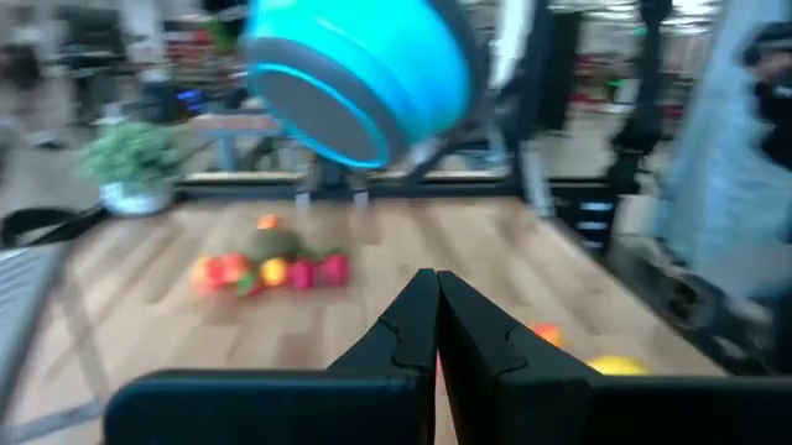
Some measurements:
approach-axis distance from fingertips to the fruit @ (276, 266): 13.0in.
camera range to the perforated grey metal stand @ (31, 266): 9.3in.
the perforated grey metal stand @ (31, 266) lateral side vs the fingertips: Left.
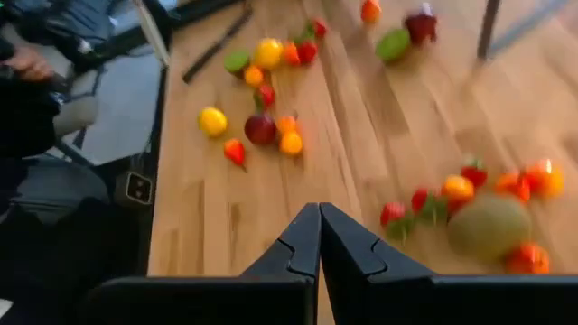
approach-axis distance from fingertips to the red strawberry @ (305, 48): 16.0in.
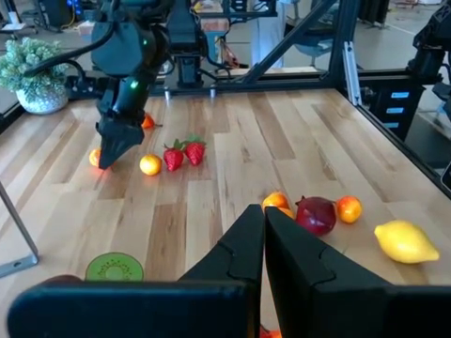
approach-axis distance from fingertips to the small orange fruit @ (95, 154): 14.1in.
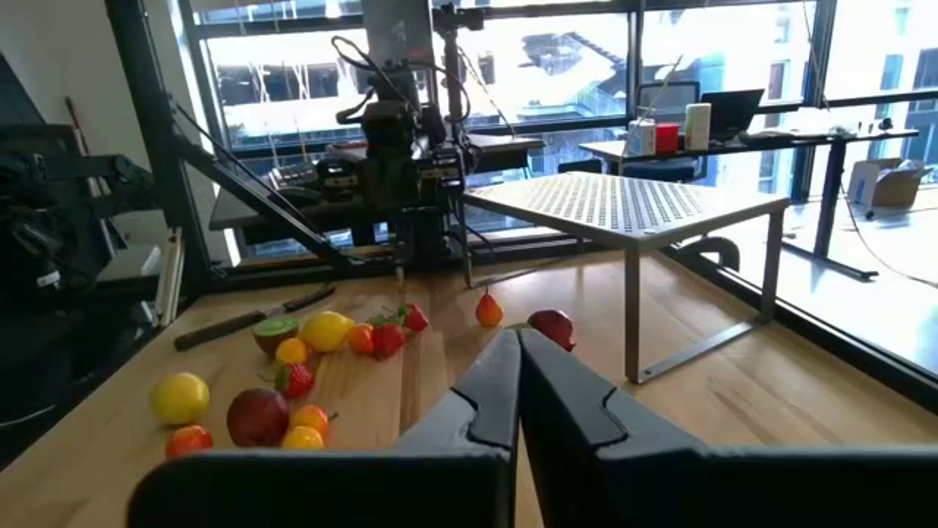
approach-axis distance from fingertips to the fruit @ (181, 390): 9.5in.
